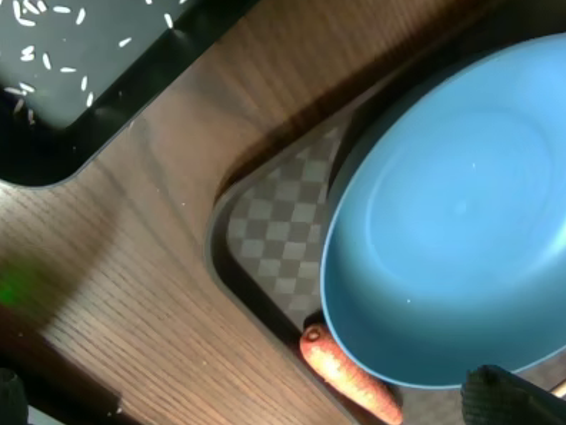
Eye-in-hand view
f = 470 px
From the viewpoint of this photo, point <83, 415> is 11 inches away.
Point <509, 67> lies at roughly 9 inches from the camera.
Measured from the camera, point <372, 129> is 10 inches away.
Along the camera's viewing axis, point <428, 198> is 11 inches out.
The straight-line distance between point <492, 86> and point <166, 424> is 12 inches.
